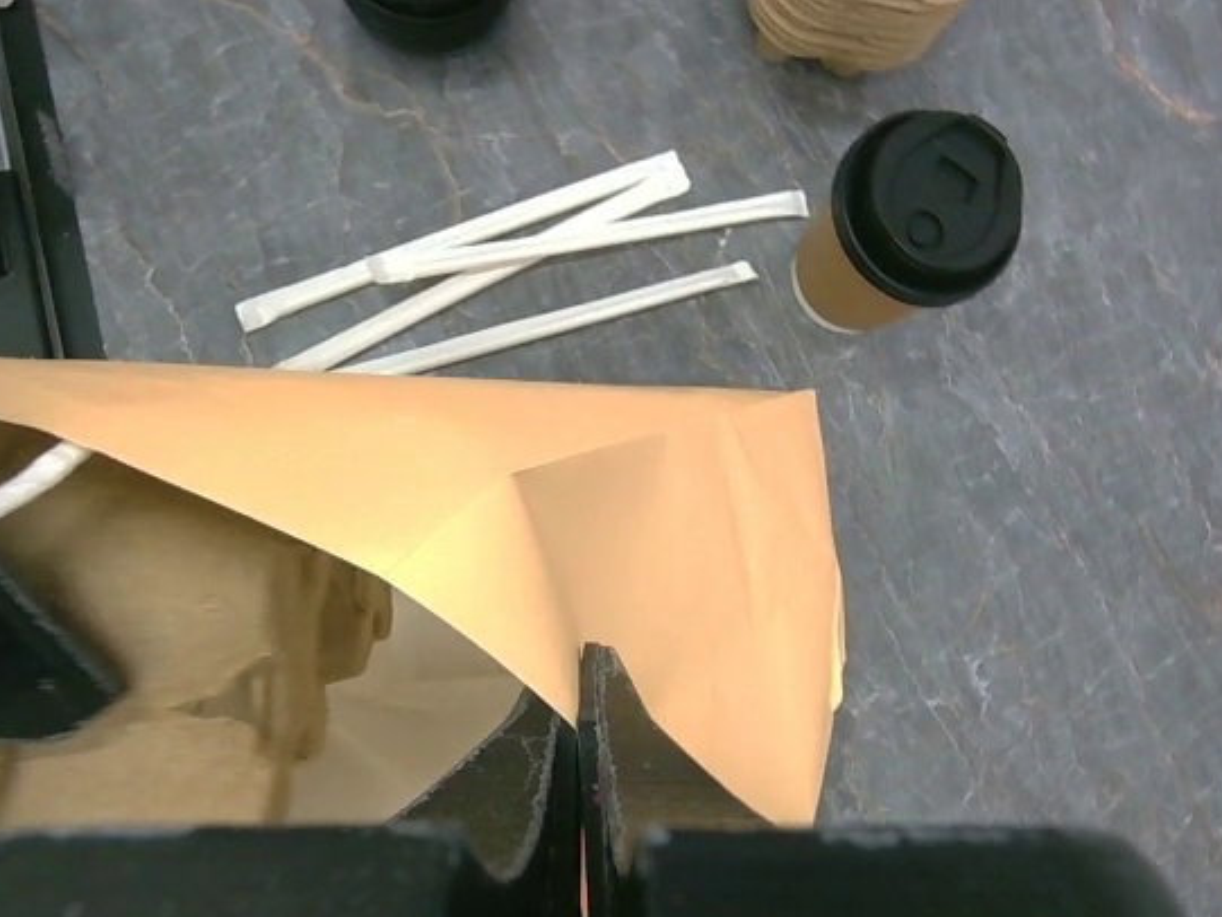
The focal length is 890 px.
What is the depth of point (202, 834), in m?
0.033
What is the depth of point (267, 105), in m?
0.440
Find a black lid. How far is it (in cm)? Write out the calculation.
Pixel: (929, 184)
Opposite edges: (927, 111), (927, 306)
Span in the image = 306 − 111 = 195 px
Physical span ≈ 8.3 cm
Distance = focal length × physical span ÷ span in the image = 890 × 8.3 ÷ 195 = 37.9 cm
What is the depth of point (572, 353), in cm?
45.6
